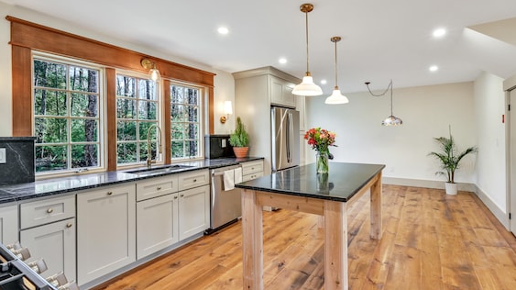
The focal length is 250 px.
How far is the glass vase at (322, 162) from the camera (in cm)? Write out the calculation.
Edge pixels: (323, 151), (322, 174)
Actual size ≈ 24.6 cm
Size in pixels = √((323 − 322)² + (174 − 151)²) = 23 px
Distance from the camera = focal length × actual size ÷ size in pixels = 250 × 24.6 ÷ 23 = 267.4 cm
